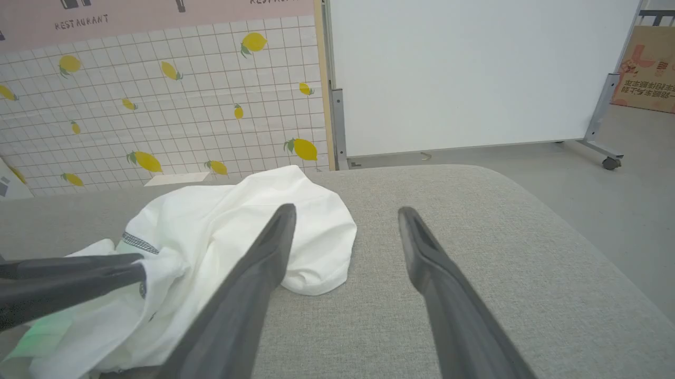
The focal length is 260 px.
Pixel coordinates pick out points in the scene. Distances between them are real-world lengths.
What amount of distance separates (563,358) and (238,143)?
96.3 cm

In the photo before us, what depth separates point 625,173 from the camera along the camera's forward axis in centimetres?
101.0

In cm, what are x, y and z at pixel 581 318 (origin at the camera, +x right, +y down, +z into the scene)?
(19.7, 10.5, 19.8)

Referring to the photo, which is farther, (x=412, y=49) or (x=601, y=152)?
(x=601, y=152)

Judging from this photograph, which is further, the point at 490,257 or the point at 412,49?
the point at 412,49

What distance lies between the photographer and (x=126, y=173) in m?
0.98

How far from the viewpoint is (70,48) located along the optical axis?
74.8cm

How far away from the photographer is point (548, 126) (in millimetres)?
1132

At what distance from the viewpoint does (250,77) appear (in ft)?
2.69

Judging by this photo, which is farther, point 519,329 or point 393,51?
point 393,51

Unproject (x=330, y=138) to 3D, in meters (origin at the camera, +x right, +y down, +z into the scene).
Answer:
(-0.021, -0.180, 0.939)

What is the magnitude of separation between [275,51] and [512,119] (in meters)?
1.01

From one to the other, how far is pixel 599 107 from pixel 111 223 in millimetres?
1683

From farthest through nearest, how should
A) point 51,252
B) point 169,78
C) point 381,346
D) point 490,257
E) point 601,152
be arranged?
point 601,152 → point 169,78 → point 51,252 → point 490,257 → point 381,346

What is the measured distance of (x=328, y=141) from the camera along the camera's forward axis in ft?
3.10

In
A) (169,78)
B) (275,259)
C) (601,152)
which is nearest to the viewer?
(275,259)

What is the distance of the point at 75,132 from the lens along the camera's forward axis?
0.89 metres

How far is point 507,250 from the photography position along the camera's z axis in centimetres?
27.1

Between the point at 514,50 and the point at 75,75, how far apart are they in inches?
60.74

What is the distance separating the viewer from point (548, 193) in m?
0.96

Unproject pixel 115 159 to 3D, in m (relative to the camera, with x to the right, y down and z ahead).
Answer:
(-0.833, -0.106, 0.951)

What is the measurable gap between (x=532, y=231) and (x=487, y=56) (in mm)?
946

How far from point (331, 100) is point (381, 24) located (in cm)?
31.5
